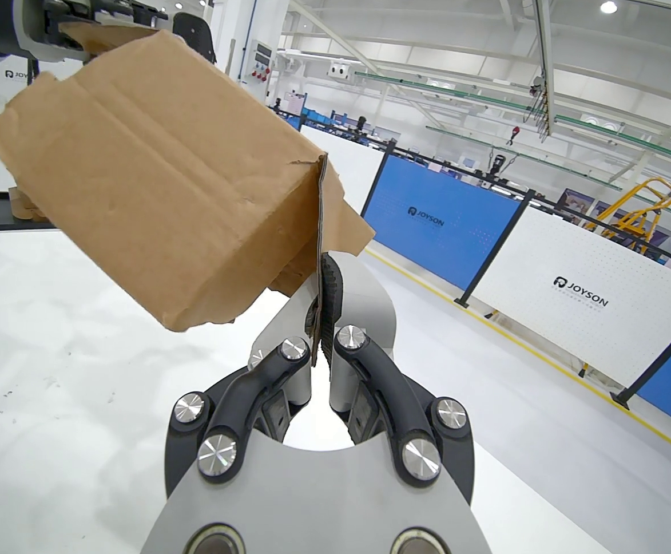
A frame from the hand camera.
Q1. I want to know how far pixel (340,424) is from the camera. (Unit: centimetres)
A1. about 34.1 cm

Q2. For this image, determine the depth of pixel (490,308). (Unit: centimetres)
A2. about 273.4 cm

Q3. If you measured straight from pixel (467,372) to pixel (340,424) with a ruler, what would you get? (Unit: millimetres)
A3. about 1657 mm

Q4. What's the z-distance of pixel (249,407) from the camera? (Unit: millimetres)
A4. about 69 mm

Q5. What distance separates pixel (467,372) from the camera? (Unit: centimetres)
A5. about 172.8 cm

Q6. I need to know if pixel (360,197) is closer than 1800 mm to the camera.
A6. no

